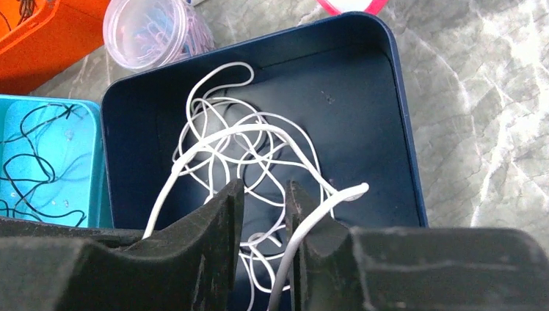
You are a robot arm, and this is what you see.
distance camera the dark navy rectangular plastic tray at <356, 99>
Depth: 21.0 centimetres.

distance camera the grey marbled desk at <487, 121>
Depth: 18.9 centimetres.

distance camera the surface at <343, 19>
Depth: 16.1 centimetres.

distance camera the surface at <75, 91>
Depth: 29.1 centimetres.

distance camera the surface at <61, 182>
Depth: 29.5 centimetres.

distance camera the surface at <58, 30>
Depth: 24.3 centimetres.

